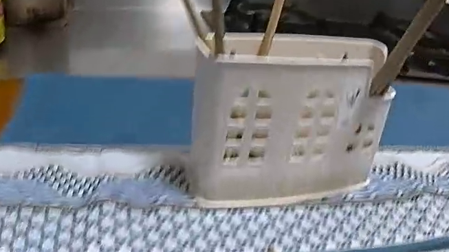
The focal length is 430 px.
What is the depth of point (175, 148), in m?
0.469
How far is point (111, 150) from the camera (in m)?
0.456
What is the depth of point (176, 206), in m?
0.384
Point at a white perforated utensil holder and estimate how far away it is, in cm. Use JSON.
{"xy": [289, 125], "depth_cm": 35.4}
